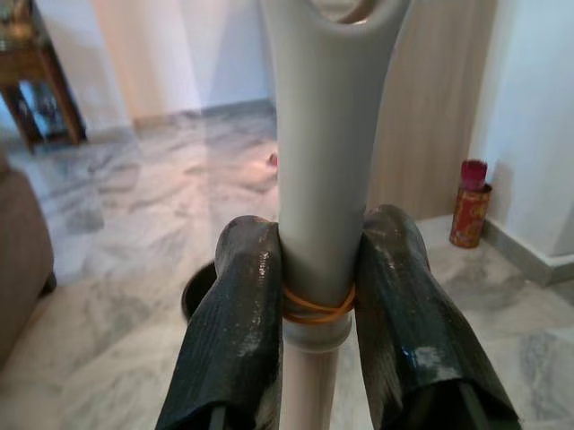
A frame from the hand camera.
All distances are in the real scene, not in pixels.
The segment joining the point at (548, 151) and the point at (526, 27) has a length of 352mm.
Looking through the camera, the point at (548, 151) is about 1015mm away.
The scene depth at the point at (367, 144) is 74mm.
